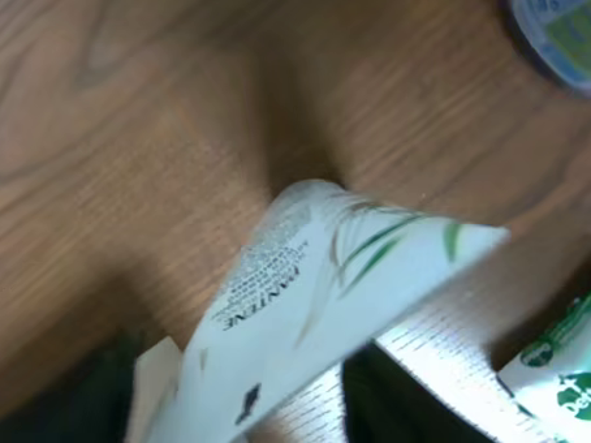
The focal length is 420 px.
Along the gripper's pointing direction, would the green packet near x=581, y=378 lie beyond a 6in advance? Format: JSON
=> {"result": false}
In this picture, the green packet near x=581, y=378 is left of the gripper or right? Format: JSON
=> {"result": "right"}
